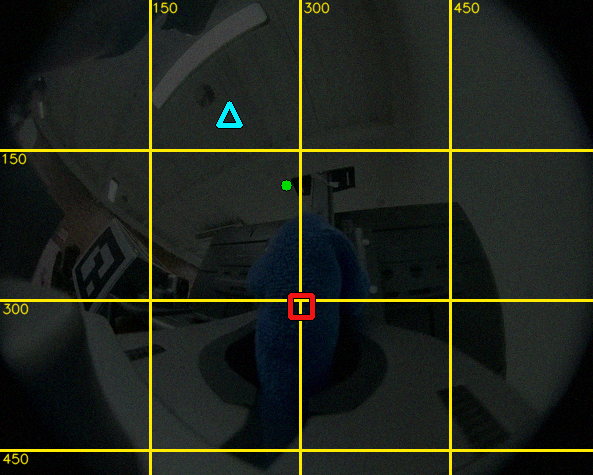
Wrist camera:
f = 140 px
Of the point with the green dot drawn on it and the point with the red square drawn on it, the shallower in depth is the point with the red square drawn on it.
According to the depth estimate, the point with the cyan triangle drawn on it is 3.5 ft from the camera.
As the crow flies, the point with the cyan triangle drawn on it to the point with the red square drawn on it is 5.7 ft.
